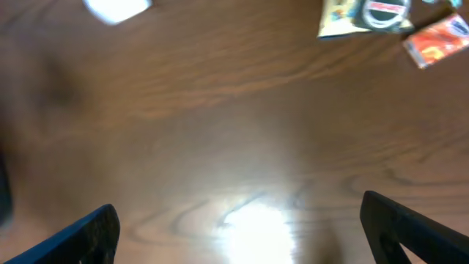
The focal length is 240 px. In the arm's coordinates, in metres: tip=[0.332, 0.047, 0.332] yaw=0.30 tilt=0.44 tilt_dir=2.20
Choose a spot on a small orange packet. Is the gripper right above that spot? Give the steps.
Small orange packet: at (442, 39)
Spot straight below the gripper: (262, 148)
Offset right in the image ≈ 0.272 m
Offset up in the image ≈ 0.171 m
Image right, in the arm's axes = (cos(yaw), sin(yaw)) = (cos(0.30), sin(0.30)) = (0.955, 0.296)
Image up, in the arm's axes = (-sin(yaw), cos(yaw)) = (-0.296, 0.955)
Move = offset right · image right + offset up · image up = 0.272 · (0.955, 0.296) + 0.171 · (-0.296, 0.955) = (0.209, 0.244) m
Goal = tip + move = (0.332, 0.047) + (0.209, 0.244) = (0.541, 0.291) m
Distance to move = √(0.209² + 0.244²) = 0.321 m
Lined up (within 0.02 m)? 0.321 ≥ 0.02, so no
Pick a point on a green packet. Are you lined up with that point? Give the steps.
Green packet: at (335, 28)
Spot straight below the gripper: (262, 148)
Offset right in the image ≈ 0.122 m
Offset up in the image ≈ 0.201 m
Image right, in the arm's axes = (cos(yaw), sin(yaw)) = (cos(0.30), sin(0.30)) = (0.955, 0.296)
Image up, in the arm's axes = (-sin(yaw), cos(yaw)) = (-0.296, 0.955)
Move = offset right · image right + offset up · image up = 0.122 · (0.955, 0.296) + 0.201 · (-0.296, 0.955) = (0.057, 0.228) m
Goal = tip + move = (0.332, 0.047) + (0.057, 0.228) = (0.389, 0.275) m
Distance to move = √(0.057² + 0.228²) = 0.235 m
Lined up (within 0.02 m)? 0.235 ≥ 0.02, so no
